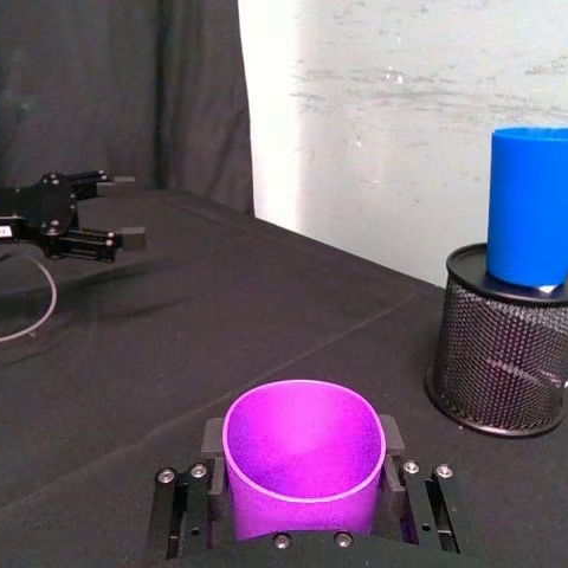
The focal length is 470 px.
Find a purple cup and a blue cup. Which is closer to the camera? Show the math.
Purple cup: pixel (302, 454), depth ≈ 17.5 cm
Blue cup: pixel (549, 202), depth ≈ 23.8 cm
Comparison: 17.5 < 23.8
Closer to the camera: purple cup
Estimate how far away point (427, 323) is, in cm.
41.6
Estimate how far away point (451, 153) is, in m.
0.72
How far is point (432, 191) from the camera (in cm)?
77.0
